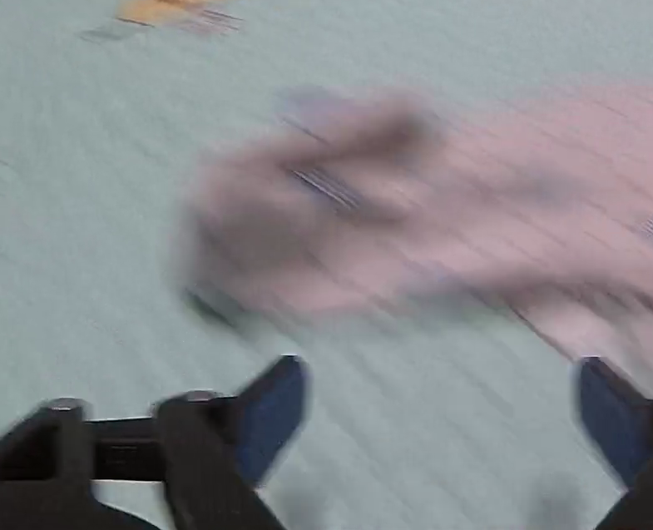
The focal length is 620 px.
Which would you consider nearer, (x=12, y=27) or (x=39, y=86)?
(x=39, y=86)

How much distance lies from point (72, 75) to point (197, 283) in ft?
0.76

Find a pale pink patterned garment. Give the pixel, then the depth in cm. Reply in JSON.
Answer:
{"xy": [643, 213], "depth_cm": 25.1}

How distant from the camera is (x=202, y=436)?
0.302ft

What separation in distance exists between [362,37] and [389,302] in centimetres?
21.1

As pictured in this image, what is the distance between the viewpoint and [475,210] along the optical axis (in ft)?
0.87

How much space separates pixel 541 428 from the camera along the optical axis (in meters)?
0.19

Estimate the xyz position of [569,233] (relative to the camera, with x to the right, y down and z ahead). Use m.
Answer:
(0.102, -0.013, 0.249)

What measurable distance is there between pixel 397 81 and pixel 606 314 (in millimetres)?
183

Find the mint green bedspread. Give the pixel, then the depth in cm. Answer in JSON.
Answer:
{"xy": [102, 163], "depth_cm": 31.6}

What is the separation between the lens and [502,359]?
0.21 metres

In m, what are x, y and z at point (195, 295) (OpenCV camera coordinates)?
(-0.053, 0.013, 0.249)

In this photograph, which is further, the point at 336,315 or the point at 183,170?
the point at 183,170

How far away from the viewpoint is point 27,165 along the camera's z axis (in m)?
0.32

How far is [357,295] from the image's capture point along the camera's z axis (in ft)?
0.78

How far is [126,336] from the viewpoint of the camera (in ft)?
0.79

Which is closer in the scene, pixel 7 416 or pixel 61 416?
pixel 61 416

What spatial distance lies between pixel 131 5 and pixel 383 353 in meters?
0.37

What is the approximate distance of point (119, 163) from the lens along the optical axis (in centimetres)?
31.3
